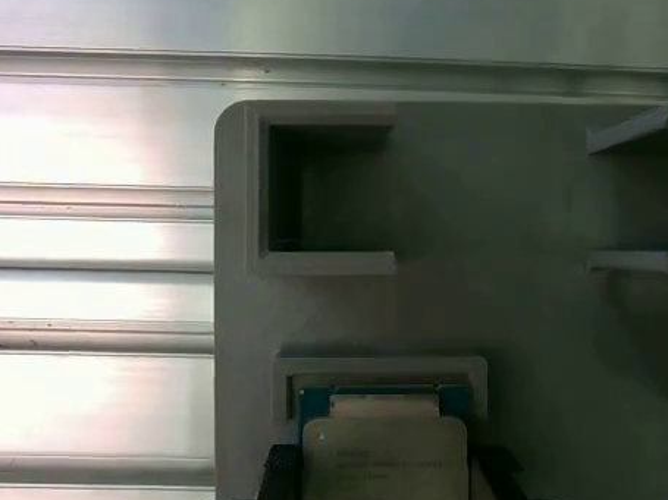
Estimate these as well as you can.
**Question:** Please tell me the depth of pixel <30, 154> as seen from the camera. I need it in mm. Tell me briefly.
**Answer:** The camera sees pixel <30, 154> at a depth of 172 mm.

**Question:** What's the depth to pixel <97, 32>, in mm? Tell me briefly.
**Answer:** In camera coordinates, pixel <97, 32> has a depth of 170 mm.

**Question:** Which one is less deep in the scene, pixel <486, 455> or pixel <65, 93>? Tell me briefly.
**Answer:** Checking pixel <486, 455> against pixel <65, 93>, the one with less depth is pixel <486, 455>.

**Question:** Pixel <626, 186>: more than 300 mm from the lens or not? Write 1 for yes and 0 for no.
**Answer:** 0

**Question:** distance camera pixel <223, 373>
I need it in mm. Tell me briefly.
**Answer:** Pixel <223, 373> has a depth from the camera of 166 mm.

